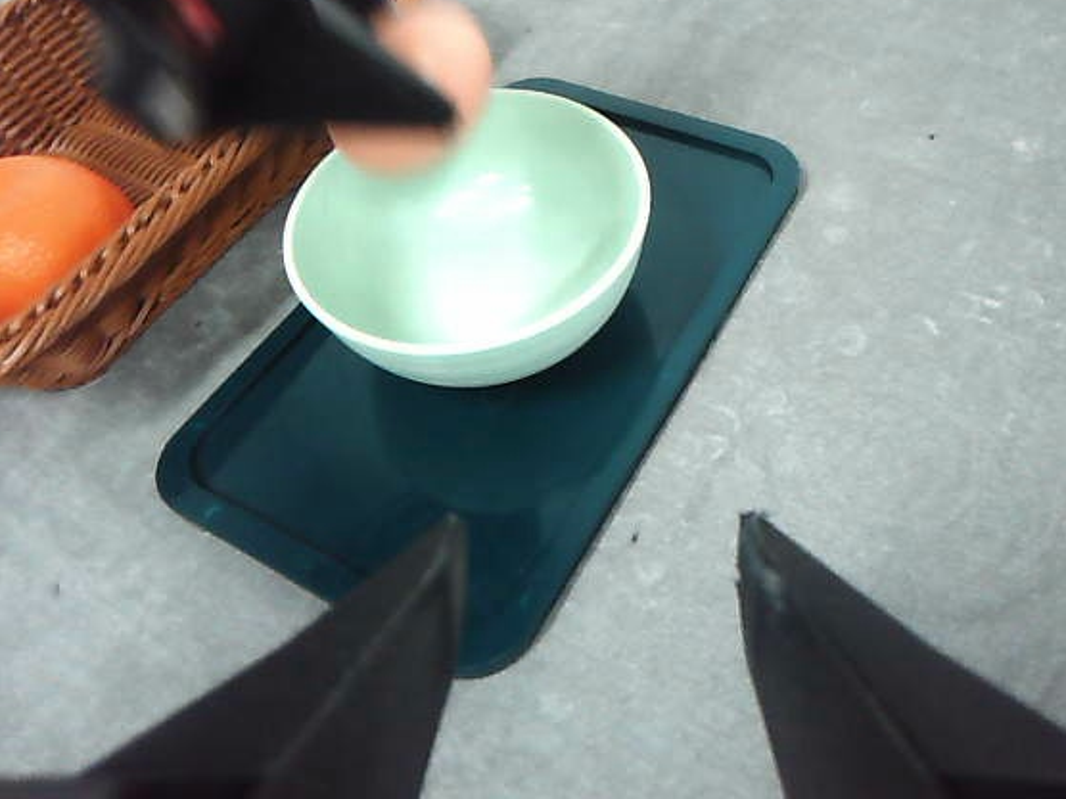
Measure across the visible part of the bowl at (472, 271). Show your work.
True size ≈ 12.8 cm
Edges: (309, 310), (647, 180)
Size in the image = sqrt((647 - 309)^2 + (310 - 180)^2) = 362 px
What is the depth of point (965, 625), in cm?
27.4
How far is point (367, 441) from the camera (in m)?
0.33
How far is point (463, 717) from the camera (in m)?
0.27
